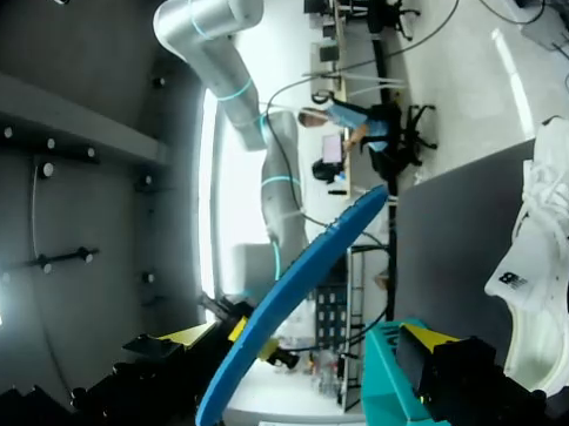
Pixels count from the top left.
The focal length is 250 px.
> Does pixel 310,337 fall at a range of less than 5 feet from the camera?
no
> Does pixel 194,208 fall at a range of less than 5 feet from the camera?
no
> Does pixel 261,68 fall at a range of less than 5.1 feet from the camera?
no
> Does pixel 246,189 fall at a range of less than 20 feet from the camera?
yes
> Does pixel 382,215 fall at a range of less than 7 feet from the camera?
no
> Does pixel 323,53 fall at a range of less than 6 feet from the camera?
no
